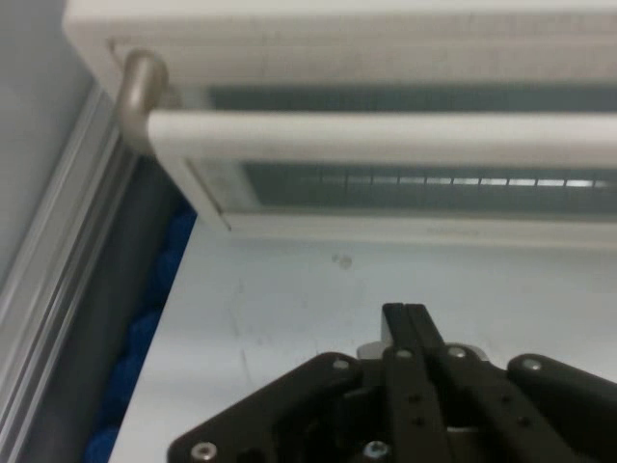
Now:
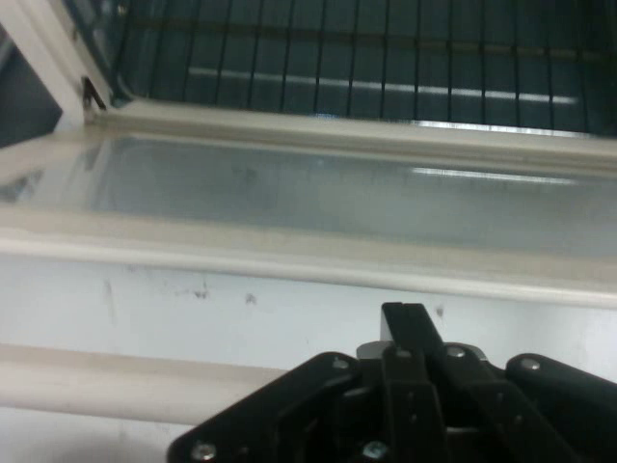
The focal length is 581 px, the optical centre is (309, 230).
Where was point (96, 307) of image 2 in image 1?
[242, 370]
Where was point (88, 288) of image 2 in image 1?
[235, 356]
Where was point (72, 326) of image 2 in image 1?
[226, 386]
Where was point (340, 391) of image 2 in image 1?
on the gripper
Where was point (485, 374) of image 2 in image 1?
on the gripper
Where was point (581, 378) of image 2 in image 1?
on the gripper
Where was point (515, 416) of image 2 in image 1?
on the gripper
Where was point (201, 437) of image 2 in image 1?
on the gripper
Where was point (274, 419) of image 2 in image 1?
on the gripper
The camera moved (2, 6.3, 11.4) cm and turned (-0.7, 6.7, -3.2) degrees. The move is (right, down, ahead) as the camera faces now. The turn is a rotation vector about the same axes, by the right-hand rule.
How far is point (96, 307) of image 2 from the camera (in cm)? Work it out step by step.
Same point in image 1: (242, 370)
Lens distortion: small
Without the rotation = (242, 370) rotated by (0.7, -6.7, 3.2) degrees = (164, 359)
Disparity in x = 164 - 96 = 68 px
Pixels from centre = 164 - 309 = -145 px
Depth = (focal length × move right - pixels from centre × move ahead) / disparity = (581 × 2 - (-145) × 11.4) / 68 = (1162 - (-1653)) / 68 = 2815 / 68 = 41.4 cm
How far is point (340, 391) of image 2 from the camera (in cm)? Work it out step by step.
Same point in image 1: it moves with the camera, so can't triangulate
Depth ≈ 12.7 cm
